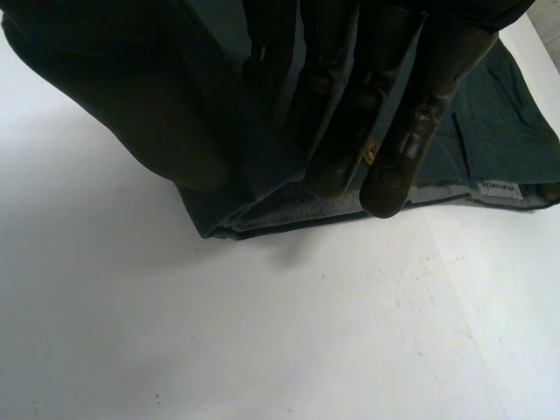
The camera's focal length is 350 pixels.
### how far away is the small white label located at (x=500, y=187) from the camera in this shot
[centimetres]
28.0 centimetres

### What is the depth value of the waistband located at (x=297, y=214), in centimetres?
16.5 centimetres

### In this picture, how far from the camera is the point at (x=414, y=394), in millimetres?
173 millimetres

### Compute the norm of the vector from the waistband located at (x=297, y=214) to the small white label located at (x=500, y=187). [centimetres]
21.0 centimetres

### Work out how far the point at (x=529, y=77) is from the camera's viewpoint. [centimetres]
47.4 centimetres

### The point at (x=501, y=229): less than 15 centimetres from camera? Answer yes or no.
No

